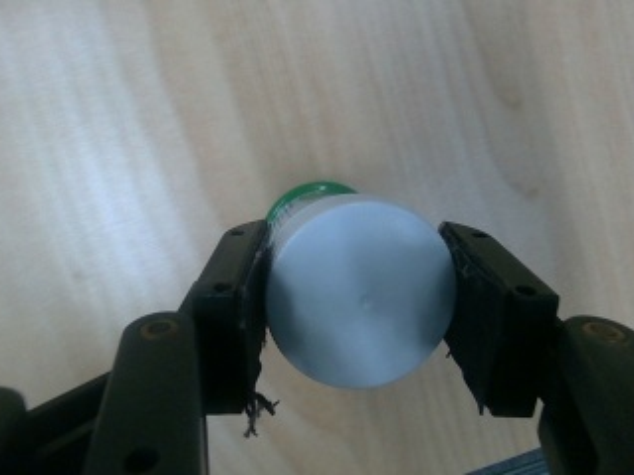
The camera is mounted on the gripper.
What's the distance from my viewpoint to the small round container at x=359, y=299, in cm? 8.6
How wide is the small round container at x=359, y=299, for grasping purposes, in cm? 3.9
